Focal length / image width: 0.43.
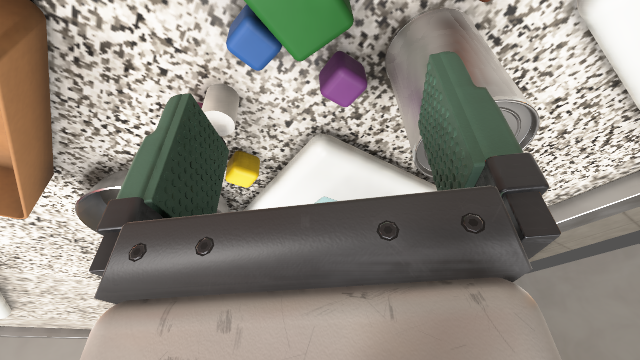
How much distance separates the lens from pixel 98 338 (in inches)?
2.37

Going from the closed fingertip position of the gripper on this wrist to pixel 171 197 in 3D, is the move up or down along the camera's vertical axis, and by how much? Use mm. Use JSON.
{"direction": "down", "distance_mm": 37}

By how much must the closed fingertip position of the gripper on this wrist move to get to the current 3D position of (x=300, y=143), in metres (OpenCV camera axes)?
(-0.018, -0.008, 0.181)

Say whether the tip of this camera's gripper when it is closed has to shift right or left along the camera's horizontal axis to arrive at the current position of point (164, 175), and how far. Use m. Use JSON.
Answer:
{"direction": "left", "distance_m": 0.049}

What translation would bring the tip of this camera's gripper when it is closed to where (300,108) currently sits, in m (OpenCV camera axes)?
(-0.015, -0.036, 0.142)

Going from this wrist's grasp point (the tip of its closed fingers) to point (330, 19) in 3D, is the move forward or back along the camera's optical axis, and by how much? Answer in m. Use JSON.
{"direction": "forward", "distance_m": 0.038}

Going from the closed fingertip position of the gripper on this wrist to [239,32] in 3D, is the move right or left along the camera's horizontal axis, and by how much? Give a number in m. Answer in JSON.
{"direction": "left", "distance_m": 0.047}

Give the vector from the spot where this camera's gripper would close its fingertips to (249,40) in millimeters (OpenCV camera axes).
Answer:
(-42, -58, 56)

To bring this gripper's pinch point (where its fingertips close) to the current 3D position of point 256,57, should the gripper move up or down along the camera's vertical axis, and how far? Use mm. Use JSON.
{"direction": "up", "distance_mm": 52}

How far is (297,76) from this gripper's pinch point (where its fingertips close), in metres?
0.13

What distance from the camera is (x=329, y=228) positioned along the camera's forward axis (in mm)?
66

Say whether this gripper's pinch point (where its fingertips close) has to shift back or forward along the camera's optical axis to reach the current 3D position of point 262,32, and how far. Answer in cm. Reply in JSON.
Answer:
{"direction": "forward", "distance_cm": 5.4}

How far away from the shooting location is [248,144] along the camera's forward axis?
12.06 inches

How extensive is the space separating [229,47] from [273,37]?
30 millimetres

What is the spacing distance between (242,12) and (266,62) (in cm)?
3.3

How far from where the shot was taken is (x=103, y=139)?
0.29 meters

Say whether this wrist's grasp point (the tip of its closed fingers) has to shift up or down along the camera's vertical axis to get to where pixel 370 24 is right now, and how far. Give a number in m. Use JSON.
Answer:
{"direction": "up", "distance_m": 0.082}

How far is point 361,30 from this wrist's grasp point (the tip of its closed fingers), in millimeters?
121

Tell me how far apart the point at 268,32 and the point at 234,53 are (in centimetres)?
2.7

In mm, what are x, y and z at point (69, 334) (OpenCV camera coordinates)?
(-934, 576, 1069)
